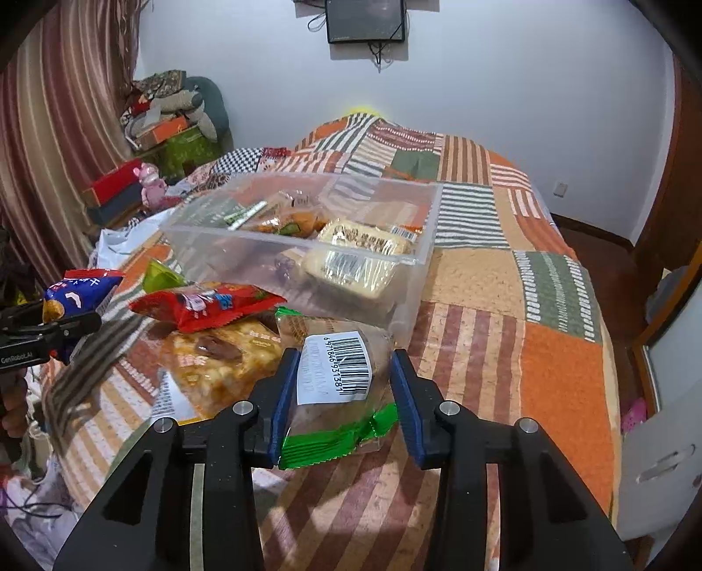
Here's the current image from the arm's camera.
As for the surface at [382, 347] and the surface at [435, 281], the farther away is the surface at [435, 281].
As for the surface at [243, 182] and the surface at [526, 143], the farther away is the surface at [526, 143].
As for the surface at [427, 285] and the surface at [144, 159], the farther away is the surface at [144, 159].
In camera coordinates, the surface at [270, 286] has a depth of 21.2 cm.
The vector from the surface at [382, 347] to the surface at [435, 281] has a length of 13.7 cm.
